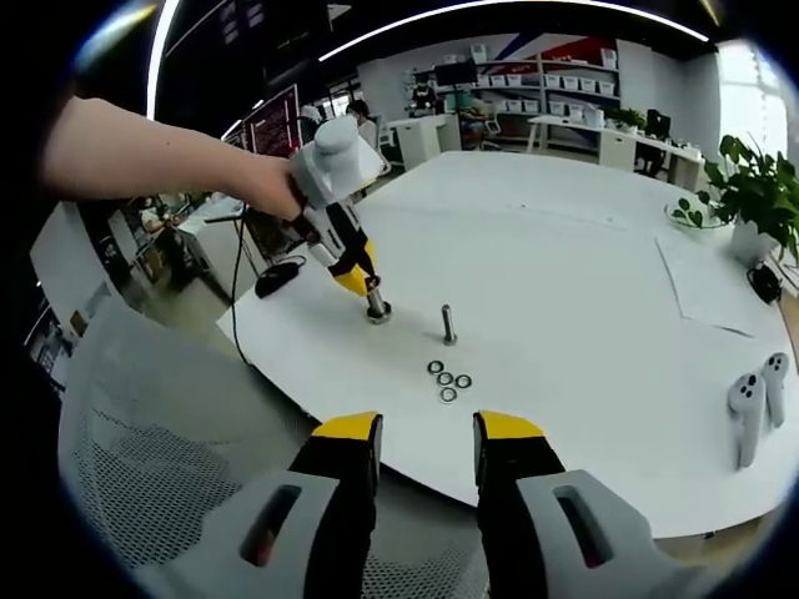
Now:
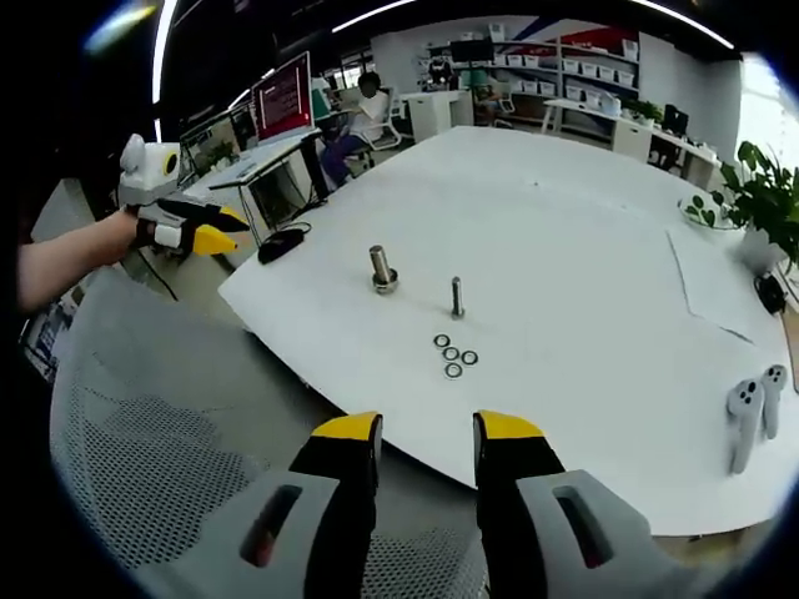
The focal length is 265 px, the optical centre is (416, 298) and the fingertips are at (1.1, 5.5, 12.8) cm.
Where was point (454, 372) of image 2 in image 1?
[448, 396]
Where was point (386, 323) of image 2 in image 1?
[381, 353]
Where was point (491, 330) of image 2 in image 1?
[483, 351]
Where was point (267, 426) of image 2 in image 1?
[271, 454]
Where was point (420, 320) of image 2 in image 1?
[413, 347]
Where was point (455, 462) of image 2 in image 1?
[455, 482]
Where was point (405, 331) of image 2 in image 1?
[399, 359]
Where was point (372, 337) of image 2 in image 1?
[368, 367]
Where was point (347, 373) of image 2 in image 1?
[346, 402]
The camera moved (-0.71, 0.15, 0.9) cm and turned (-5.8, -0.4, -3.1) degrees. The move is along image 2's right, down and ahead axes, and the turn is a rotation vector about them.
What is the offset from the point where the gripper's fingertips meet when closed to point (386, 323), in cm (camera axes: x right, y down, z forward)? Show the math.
Same point in image 1: (381, 353)
Lens distortion: small
Without the rotation = (381, 353) rotated by (5.8, 0.4, 3.1) degrees = (381, 324)
Disparity in x = 381 - 386 = -5 px, too small to triangulate
Estimated depth ≈ 32.4 cm
Right of the camera = (x - centre x) * depth / focal length = (386 - 416) * 32.4 / 265 = -3.7 cm
Down from the camera = (y - centre y) * depth / focal length = (323 - 298) * 32.4 / 265 = 3.1 cm
From the fingertips = (right, down, depth) - fingertips = (-3.7, 3.1, 32.4) - (1.1, 5.5, 12.8) = (-4.8, -2.4, 19.6) cm
Between the fingers? no
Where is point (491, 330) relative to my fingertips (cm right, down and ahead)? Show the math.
Same point in image 1: (483, 351)
Lens distortion: small
Without the rotation = (483, 351) rotated by (5.8, 0.4, 3.1) degrees = (482, 327)
Disparity in x = 482 - 491 = -9 px, too small to triangulate
Estimated depth ≈ 29.4 cm
Right of the camera ≈ 8.6 cm
Down from the camera ≈ 3.6 cm
From the fingertips = (right, down, depth) - fingertips = (8.6, 3.6, 29.4) - (1.1, 5.5, 12.8) = (7.5, -1.9, 16.6) cm
Between the fingers? no
